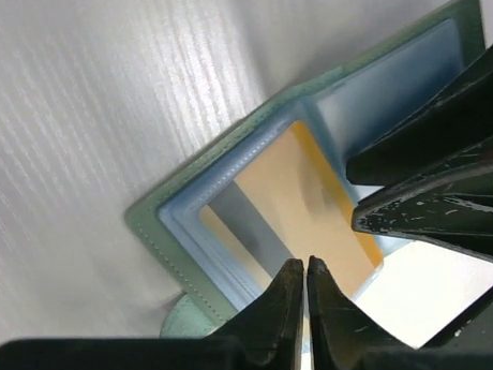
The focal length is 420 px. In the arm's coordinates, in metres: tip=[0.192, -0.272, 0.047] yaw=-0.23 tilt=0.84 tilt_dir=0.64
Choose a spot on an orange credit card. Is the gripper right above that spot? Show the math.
Orange credit card: pixel (302, 188)
Spot straight below the gripper: (269, 250)
Offset right in the picture ~ 0.015 m
Offset up in the picture ~ 0.024 m
Picture right, in the arm's axes = (cos(yaw), sin(yaw)) = (cos(-0.23), sin(-0.23)) = (0.974, -0.228)
Picture up, in the arm's axes = (-sin(yaw), cos(yaw)) = (0.228, 0.974)
Move = offset right * picture right + offset up * picture up = 0.015 * (0.974, -0.228) + 0.024 * (0.228, 0.974) = (0.020, 0.020) m
Target = tip + move = (0.192, -0.272) + (0.020, 0.020) = (0.212, -0.252) m
Distance to move = sqrt(0.020**2 + 0.020**2) = 0.028 m
Lined up (within 0.02 m)? 0.028 >= 0.02, so no
